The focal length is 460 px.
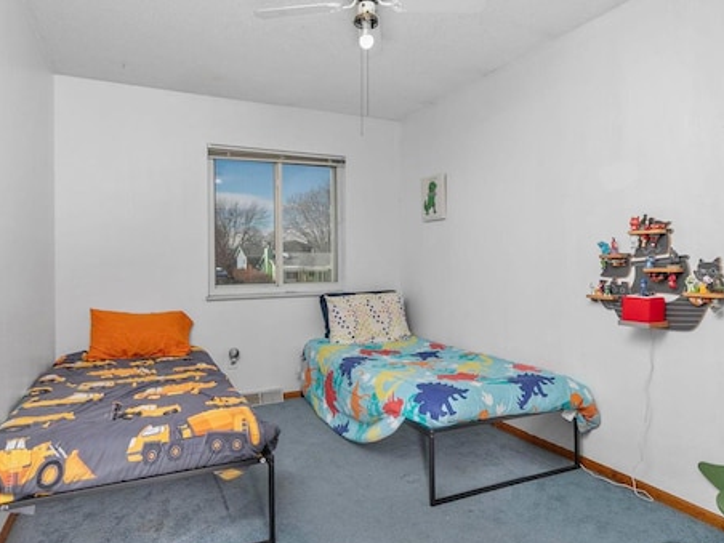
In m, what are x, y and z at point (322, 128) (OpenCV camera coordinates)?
(-0.36, -1.27, 4.11)

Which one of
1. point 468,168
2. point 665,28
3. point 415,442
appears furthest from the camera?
point 468,168

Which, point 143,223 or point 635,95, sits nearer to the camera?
point 635,95

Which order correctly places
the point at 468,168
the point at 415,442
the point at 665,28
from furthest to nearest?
the point at 468,168 → the point at 415,442 → the point at 665,28

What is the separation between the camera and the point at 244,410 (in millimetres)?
1933

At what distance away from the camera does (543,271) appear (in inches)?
118

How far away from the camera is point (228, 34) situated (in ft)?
8.89

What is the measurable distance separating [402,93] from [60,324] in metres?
3.14

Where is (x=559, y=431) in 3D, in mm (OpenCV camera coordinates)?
(1222, 1001, 2934)

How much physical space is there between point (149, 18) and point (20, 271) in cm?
154

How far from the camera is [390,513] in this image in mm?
2167

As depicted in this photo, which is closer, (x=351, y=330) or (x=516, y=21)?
(x=516, y=21)

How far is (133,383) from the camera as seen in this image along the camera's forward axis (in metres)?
2.44

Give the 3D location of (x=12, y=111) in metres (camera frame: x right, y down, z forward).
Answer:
(-1.71, -0.78, 2.15)

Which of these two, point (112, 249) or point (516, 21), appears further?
point (112, 249)

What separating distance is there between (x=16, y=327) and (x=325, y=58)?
2417 mm

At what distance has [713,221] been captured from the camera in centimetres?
217

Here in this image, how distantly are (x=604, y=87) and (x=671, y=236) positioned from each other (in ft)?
2.96

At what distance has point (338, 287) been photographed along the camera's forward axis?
422cm

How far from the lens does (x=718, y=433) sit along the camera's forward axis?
214 centimetres

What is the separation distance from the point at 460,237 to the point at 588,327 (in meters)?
1.24

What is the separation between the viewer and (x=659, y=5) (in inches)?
93.3

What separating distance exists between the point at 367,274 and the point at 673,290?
248 cm
